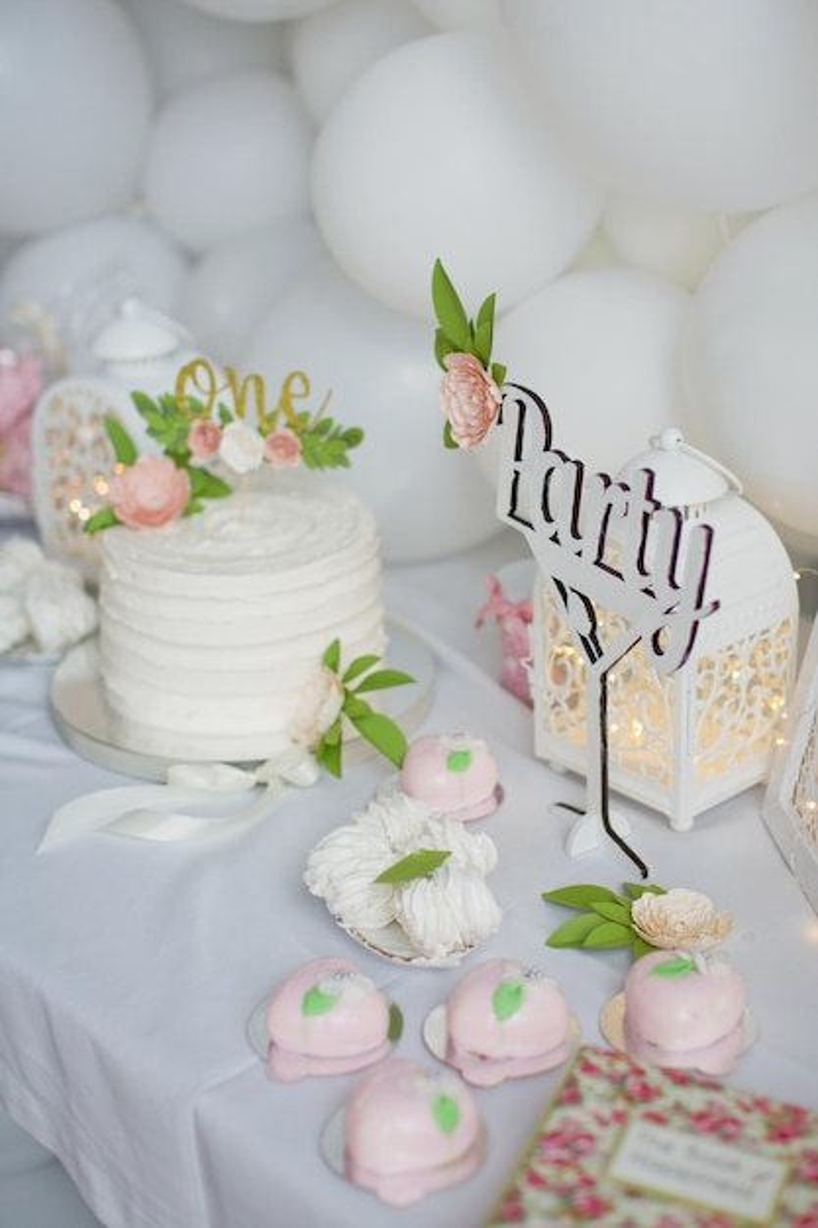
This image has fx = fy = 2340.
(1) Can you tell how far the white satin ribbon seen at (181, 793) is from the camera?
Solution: Around 156 cm.
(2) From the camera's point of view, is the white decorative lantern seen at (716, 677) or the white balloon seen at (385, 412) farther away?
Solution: The white balloon is the more distant one.
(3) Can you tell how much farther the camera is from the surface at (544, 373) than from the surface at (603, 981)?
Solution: 26 cm, approximately.
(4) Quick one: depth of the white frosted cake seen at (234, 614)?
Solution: It's roughly 156 cm from the lens.
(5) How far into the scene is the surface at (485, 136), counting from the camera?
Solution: Roughly 164 cm.
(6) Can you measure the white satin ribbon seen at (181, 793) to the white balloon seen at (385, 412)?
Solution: Around 41 cm, point to point.
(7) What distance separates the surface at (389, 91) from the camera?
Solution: I'd say 167 cm.
